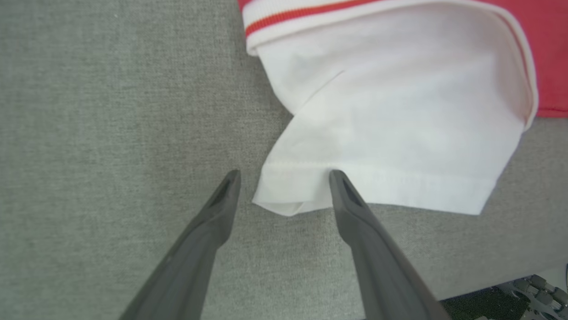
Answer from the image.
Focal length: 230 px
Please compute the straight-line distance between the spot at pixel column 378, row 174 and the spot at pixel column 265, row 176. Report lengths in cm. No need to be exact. about 5 centimetres
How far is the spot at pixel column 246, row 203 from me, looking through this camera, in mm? about 102 millimetres
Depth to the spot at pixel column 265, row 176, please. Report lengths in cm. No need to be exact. about 10 centimetres
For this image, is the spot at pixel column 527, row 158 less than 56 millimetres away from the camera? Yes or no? no
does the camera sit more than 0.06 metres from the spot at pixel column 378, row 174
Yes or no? yes
